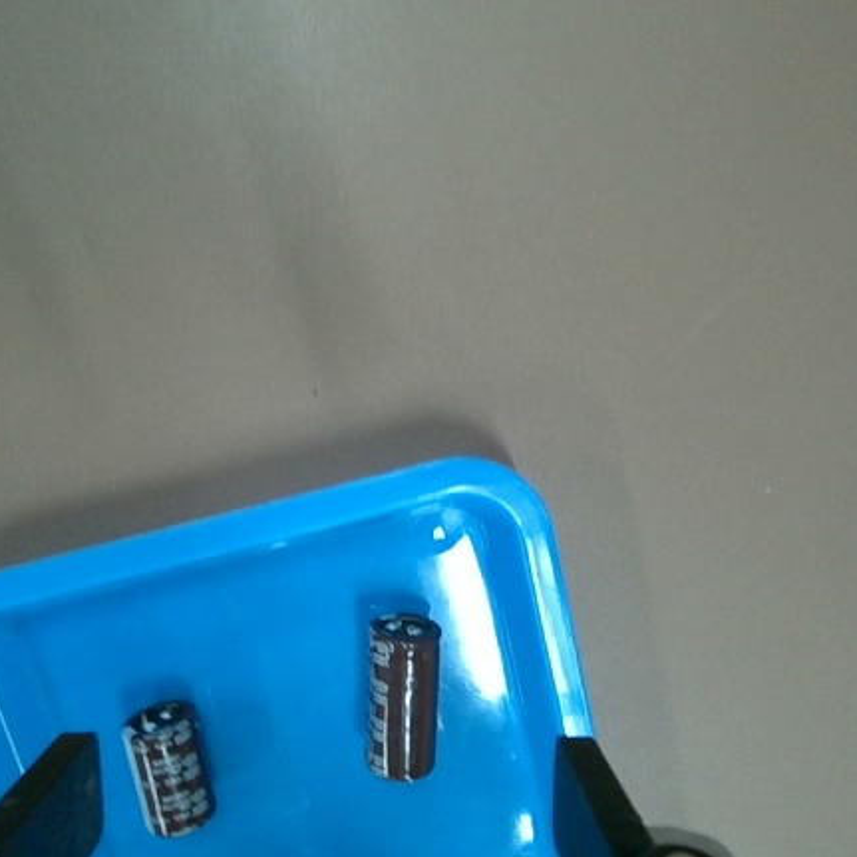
Along the camera's viewing axis, the blue tray at (239,611) is 32.3 cm out.
Side to side, the width of the dark brown cylindrical capacitor at (402,637) is about 2.6 cm.
From the lens, the dark brown cylindrical capacitor at (402,637) is about 30.1 cm away.
Straight-line distance, the dark brown cylindrical capacitor at (402,637) to the blue tray at (239,611): 7.1 cm.
